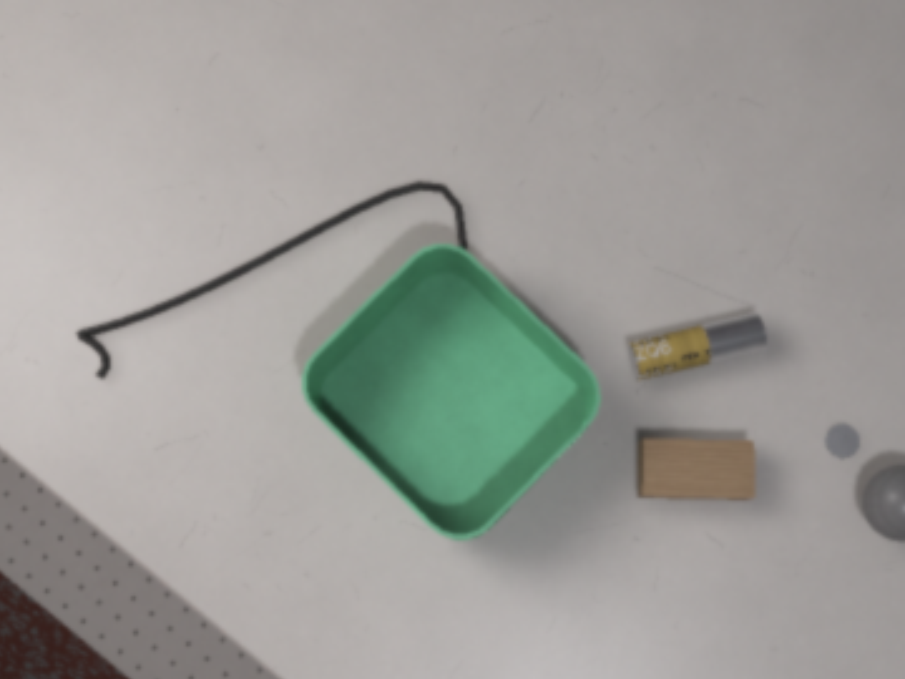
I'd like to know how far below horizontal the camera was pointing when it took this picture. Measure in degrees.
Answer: 79
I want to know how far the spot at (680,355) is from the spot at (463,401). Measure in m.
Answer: 0.116
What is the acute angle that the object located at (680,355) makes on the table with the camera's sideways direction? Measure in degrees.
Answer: 13
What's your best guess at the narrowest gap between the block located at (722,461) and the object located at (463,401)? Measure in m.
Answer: 0.029
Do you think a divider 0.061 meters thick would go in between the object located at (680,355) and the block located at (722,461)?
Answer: No.
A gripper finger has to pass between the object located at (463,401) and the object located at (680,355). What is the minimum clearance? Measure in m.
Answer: 0.027
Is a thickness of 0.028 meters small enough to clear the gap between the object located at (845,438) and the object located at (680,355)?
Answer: Yes.
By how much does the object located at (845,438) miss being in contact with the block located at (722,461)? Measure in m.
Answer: 0.043
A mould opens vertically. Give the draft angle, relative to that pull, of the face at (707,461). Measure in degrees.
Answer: 90
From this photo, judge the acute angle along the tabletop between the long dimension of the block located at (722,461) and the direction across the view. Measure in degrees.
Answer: 1
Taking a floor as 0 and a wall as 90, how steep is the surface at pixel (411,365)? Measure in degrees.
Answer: 0
